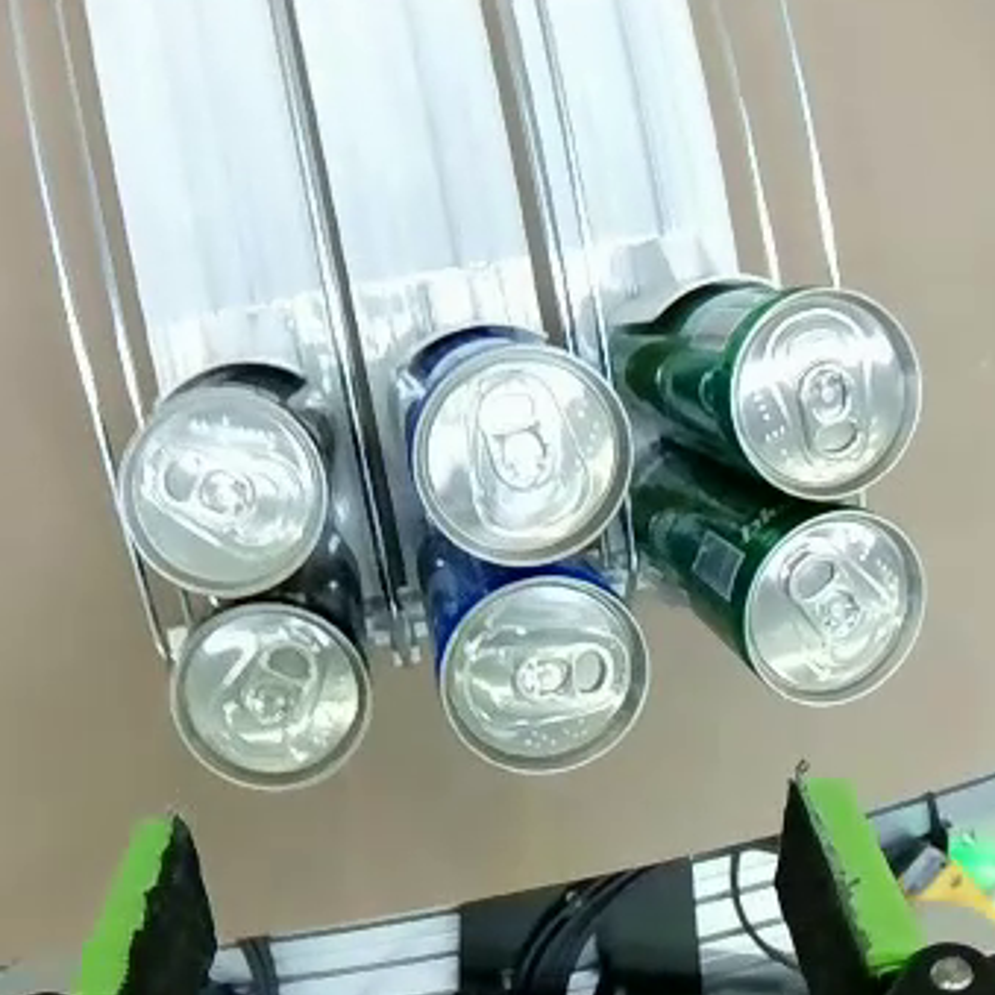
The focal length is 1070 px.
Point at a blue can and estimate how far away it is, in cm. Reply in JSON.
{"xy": [544, 667], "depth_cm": 25.3}
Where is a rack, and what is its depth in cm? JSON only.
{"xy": [368, 95], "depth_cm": 34.9}
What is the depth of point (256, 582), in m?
0.26
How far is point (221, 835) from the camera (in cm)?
41.4
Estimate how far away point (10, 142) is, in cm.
35.2
